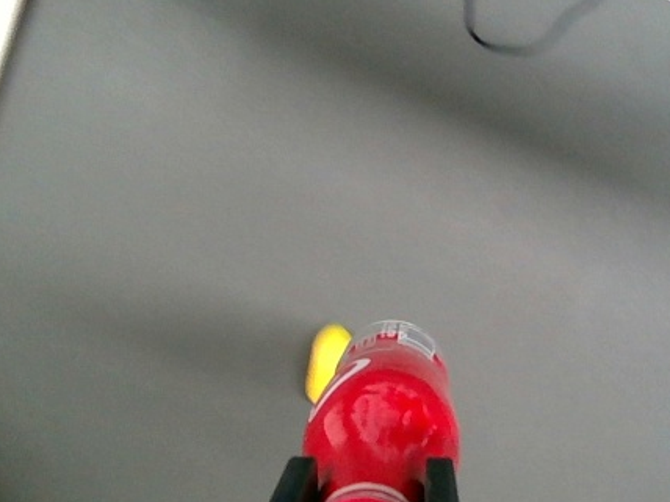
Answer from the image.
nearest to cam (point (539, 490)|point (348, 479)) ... Point (348, 479).
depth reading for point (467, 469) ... 0.63m.
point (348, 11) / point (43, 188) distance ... 0.37m.
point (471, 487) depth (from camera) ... 0.63m.
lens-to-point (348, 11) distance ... 0.63m.
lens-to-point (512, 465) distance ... 0.62m.
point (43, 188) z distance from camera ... 0.67m.
